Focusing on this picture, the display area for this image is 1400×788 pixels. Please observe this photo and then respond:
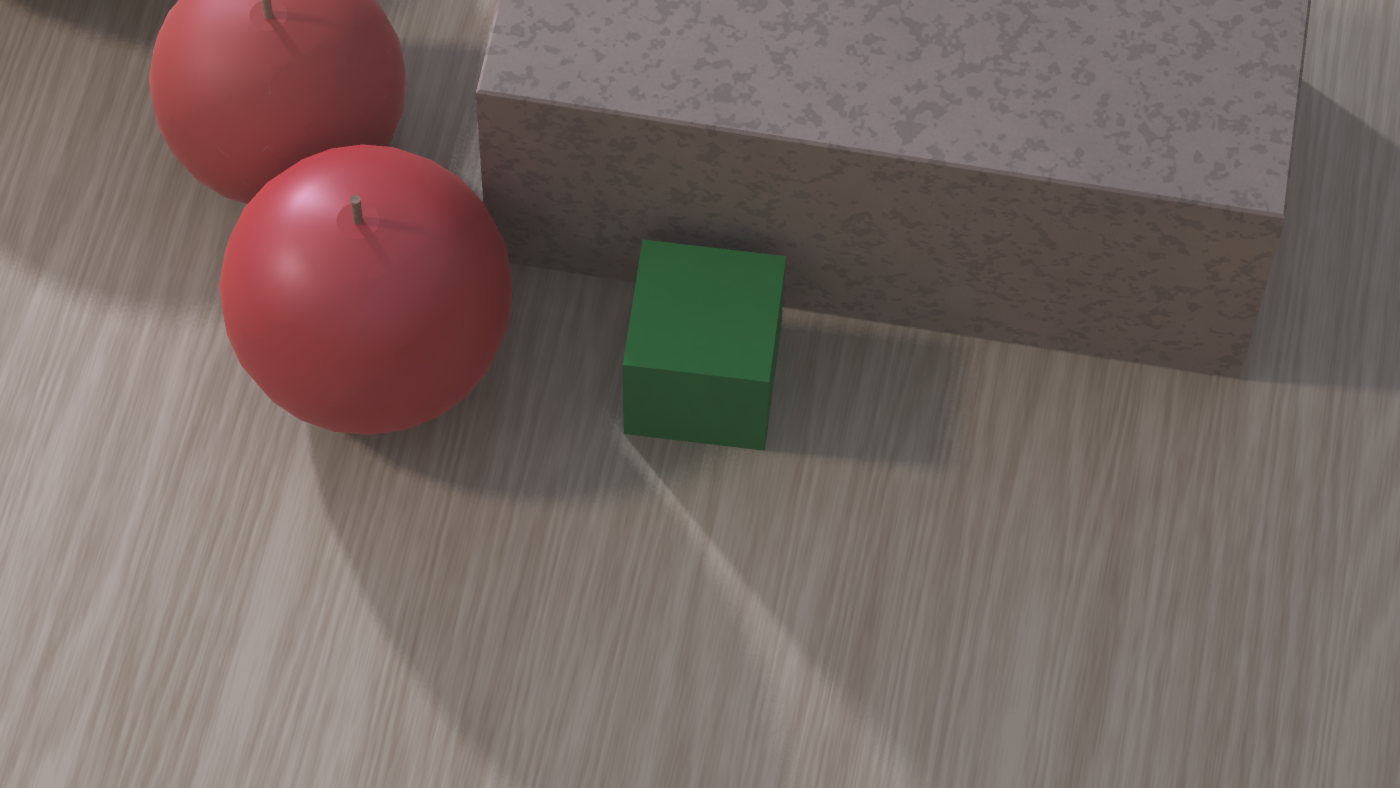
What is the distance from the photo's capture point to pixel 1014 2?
0.969 m

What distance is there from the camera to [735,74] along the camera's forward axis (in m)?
0.957

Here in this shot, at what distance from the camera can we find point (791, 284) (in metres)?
1.010

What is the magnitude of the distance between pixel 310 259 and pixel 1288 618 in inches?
10.56

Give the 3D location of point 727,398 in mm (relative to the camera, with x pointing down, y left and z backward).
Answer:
(1, -7, -977)

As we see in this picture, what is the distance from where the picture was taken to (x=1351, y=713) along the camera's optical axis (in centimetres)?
96.6

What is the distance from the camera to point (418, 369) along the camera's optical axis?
0.955 m

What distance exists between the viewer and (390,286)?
0.947 meters

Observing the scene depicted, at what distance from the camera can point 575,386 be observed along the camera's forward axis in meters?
1.009

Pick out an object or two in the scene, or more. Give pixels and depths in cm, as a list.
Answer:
- cube (703,344): 97.2 cm

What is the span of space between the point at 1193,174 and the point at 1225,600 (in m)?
0.115

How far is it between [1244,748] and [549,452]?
197mm

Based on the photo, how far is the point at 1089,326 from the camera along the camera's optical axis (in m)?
1.002

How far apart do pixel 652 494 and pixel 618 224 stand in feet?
0.236

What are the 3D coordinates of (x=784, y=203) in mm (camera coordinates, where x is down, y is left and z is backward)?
(-49, -22, -974)
